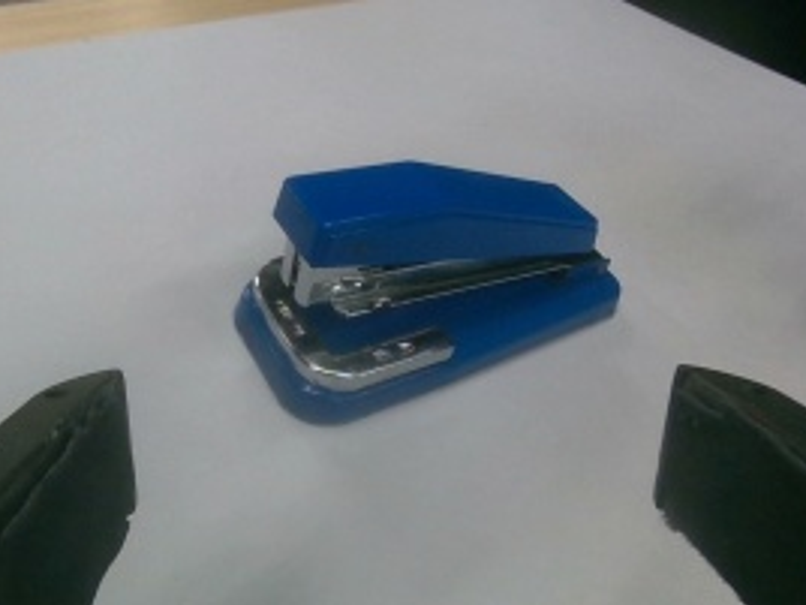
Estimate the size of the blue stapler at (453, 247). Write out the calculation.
Actual size ≈ 11.9 cm
Endpoints: (241, 330), (572, 201)
Size in the image = sqrt((572 - 241)^2 + (330 - 201)^2) = 355 px
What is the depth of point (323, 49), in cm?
35.8
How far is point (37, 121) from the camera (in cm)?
26.7
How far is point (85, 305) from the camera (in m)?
0.204
